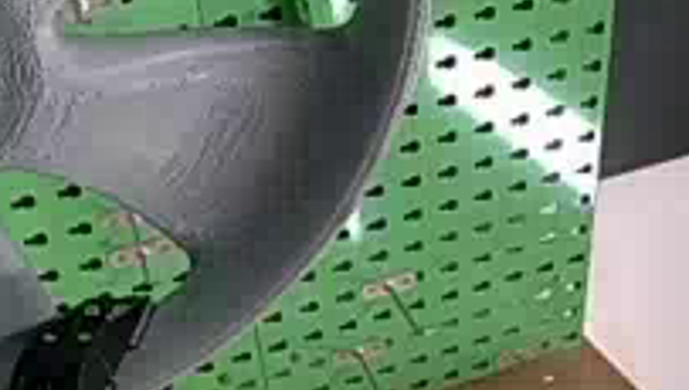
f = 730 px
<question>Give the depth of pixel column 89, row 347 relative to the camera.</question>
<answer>23.0 centimetres</answer>
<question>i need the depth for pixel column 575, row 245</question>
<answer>108.6 centimetres</answer>
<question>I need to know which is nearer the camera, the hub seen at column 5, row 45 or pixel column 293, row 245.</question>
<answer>the hub seen at column 5, row 45</answer>
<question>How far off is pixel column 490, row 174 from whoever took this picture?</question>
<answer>96.4 centimetres</answer>
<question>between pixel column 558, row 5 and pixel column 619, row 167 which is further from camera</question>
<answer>pixel column 619, row 167</answer>
